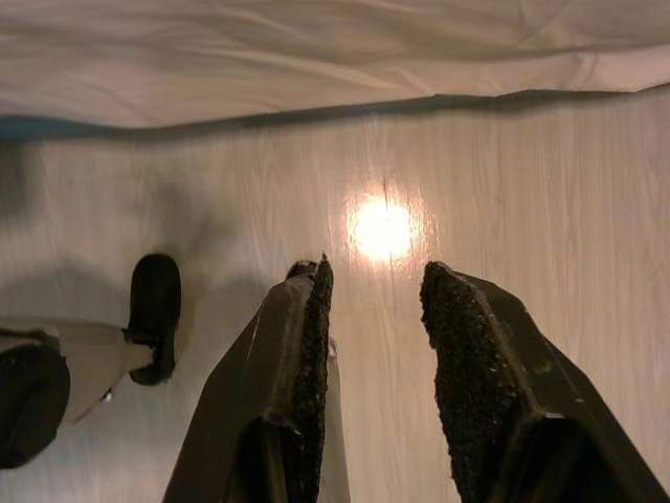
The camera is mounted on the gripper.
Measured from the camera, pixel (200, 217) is 64.1 centimeters away.
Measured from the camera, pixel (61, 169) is 62.7 centimeters away.
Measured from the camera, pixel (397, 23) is 30.5 centimeters away.
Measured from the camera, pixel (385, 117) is 65.2 centimeters away.
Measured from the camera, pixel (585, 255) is 69.7 centimeters away.
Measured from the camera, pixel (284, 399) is 6.2 centimeters away.
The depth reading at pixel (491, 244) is 68.3 centimeters.
